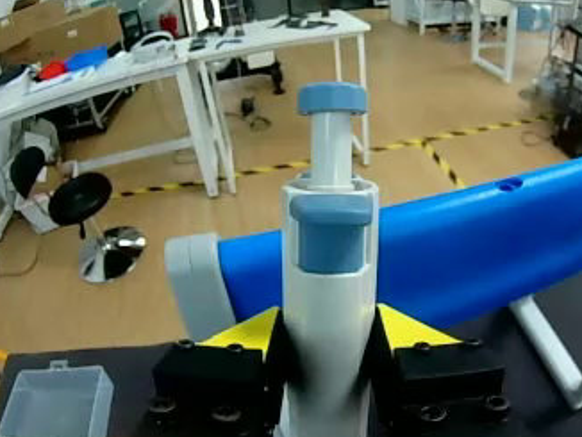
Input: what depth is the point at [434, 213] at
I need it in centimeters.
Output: 15.3 cm.
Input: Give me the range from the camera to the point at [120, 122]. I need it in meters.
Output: 2.859 m.
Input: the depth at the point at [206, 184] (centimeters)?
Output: 189.0 cm.
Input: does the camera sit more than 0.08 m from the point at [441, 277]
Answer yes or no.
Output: Yes.
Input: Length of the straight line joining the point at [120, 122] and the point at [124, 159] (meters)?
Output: 1.027 m.
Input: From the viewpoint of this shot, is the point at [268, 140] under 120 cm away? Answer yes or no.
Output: No.
